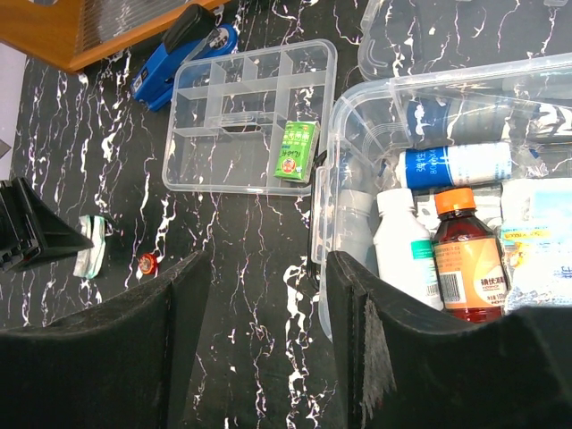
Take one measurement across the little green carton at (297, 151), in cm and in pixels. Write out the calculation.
Physical span ≈ 5.9 cm
Edge pixels: (291, 181), (304, 122)
Span in pixels = √((304 - 291)² + (181 - 122)²) = 60 px
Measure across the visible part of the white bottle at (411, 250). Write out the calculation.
Physical span ≈ 4.2 cm
Edge pixels: (376, 257), (431, 247)
Span in pixels = √((431 - 376)² + (257 - 247)²) = 56 px
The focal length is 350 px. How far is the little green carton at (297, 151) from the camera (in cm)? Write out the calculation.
Depth = focal length · physical span / span in pixels = 350 · 5.9 / 60 = 34.4 cm
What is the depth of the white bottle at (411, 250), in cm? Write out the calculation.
Depth = focal length · physical span / span in pixels = 350 · 4.2 / 56 = 26.2 cm
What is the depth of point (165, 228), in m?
0.440
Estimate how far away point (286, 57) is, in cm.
36.8
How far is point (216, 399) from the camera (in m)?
0.383
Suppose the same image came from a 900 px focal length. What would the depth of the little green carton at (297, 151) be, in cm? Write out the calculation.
Depth = focal length · physical span / span in pixels = 900 · 5.9 / 60 = 88.5 cm
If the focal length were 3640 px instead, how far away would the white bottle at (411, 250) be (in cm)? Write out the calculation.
Depth = focal length · physical span / span in pixels = 3640 · 4.2 / 56 = 273.0 cm
